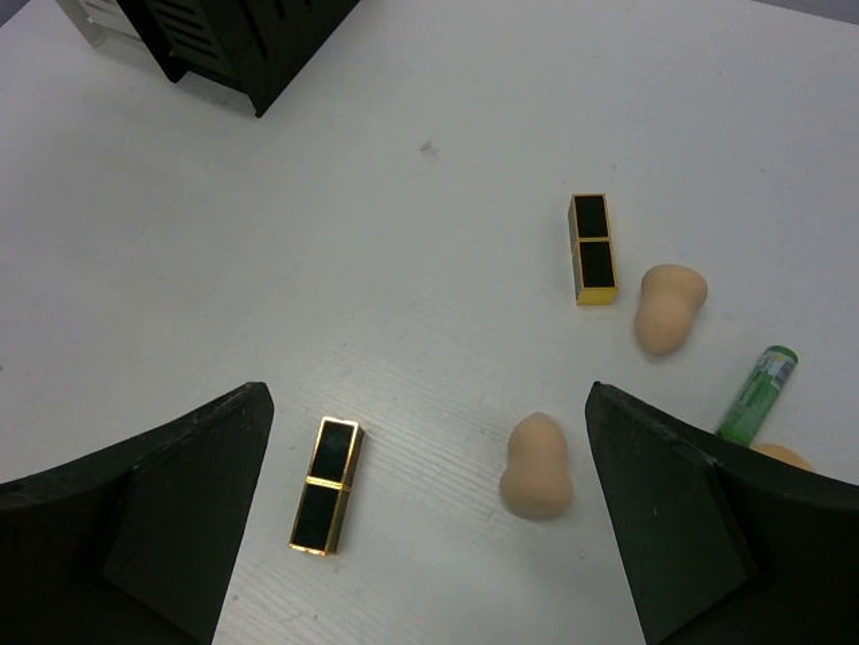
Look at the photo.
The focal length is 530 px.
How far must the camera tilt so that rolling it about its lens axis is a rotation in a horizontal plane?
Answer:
Around 24°.
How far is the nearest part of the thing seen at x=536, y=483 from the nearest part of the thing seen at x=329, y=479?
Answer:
Around 3.2in.
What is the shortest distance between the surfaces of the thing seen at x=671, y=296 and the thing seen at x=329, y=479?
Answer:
Around 6.8in.
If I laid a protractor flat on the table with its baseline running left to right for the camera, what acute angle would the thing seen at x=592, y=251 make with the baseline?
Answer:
Around 89°.
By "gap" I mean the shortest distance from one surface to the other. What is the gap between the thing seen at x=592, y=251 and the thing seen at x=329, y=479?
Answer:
Around 6.2in.
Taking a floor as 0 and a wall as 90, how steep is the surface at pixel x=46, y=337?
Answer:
Around 0°.
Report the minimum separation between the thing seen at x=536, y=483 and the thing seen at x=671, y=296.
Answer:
Around 3.0in.
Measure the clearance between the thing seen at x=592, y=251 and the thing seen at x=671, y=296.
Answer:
Around 0.5in.
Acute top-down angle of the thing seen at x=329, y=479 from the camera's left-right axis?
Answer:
Around 78°.
